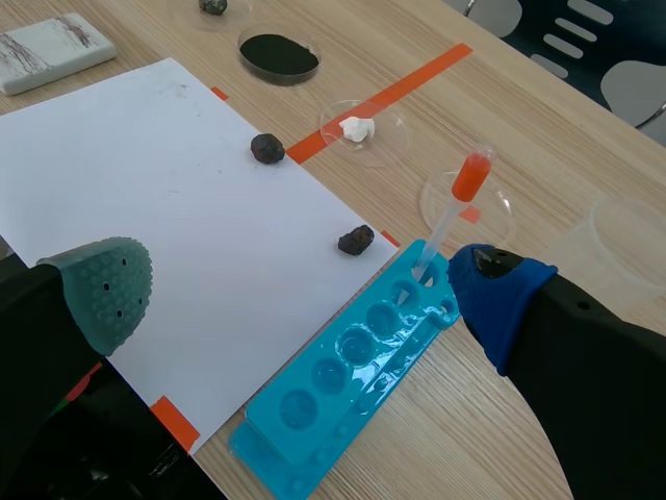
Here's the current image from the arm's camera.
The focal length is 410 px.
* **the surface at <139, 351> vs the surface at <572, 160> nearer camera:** surface at <139, 351>
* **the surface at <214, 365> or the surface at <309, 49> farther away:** surface at <309, 49>
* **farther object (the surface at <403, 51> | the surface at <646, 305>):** surface at <403, 51>
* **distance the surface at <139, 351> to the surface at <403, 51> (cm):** 44.2
